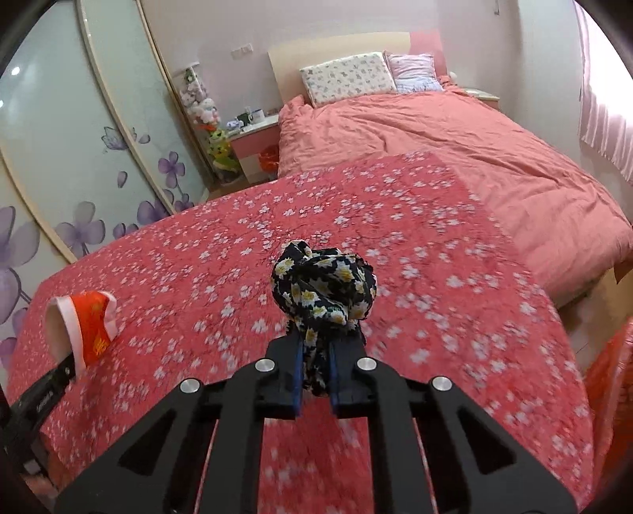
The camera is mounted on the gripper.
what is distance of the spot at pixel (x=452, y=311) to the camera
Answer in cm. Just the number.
14.6

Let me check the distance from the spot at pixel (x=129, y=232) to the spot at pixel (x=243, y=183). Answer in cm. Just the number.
111.6

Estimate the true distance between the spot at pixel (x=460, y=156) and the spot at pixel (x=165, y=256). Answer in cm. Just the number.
94.7

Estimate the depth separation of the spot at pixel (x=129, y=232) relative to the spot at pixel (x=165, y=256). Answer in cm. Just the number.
77.9

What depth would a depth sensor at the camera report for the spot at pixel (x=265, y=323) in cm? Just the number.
17.4

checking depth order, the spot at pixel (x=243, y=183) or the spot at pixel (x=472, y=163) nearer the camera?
spot at pixel (x=472, y=163)

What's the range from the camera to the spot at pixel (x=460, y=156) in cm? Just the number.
74.2

